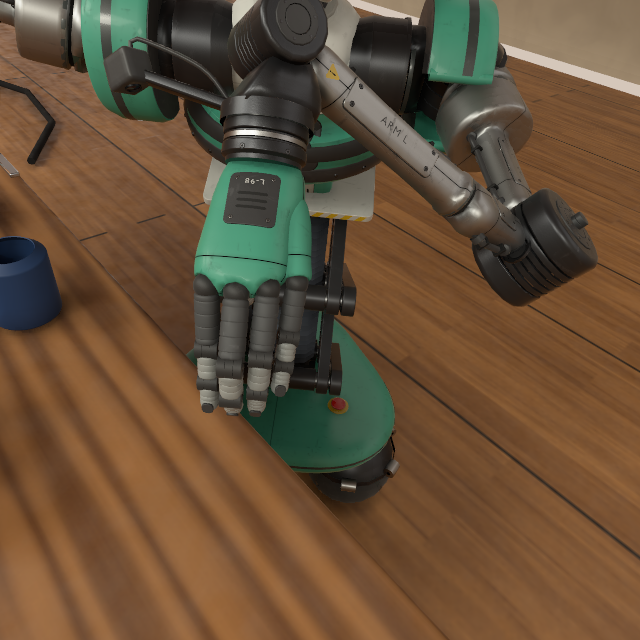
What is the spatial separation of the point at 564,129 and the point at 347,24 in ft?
11.099

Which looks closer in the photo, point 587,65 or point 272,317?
point 272,317

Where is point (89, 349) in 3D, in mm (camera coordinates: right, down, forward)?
(-273, 35, 623)

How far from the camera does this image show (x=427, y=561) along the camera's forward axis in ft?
3.936

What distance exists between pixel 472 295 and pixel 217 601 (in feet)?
5.667

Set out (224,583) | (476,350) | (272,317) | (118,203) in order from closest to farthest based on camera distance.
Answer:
(272,317), (224,583), (476,350), (118,203)

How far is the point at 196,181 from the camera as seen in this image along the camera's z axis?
2478 mm

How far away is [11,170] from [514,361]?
4.917ft

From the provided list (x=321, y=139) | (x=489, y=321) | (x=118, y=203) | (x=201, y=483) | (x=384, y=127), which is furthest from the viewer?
(x=118, y=203)

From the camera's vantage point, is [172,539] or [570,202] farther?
[570,202]

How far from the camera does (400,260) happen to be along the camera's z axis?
2.125m

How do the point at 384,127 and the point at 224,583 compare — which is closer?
the point at 384,127

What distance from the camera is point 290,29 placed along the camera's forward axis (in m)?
0.333

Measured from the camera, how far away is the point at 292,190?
1.168 ft

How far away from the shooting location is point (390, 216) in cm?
239.1

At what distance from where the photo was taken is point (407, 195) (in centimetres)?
256.2

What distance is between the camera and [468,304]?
6.378ft

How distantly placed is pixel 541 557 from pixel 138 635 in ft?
3.625

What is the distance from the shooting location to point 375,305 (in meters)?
1.891

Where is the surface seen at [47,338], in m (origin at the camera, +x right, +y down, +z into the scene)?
(-0.327, 0.022, 0.630)

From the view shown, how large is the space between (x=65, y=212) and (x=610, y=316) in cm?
219.6

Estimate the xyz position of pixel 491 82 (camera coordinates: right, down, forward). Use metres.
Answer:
(0.199, -0.276, 0.609)

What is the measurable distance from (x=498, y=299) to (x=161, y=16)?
162.9cm
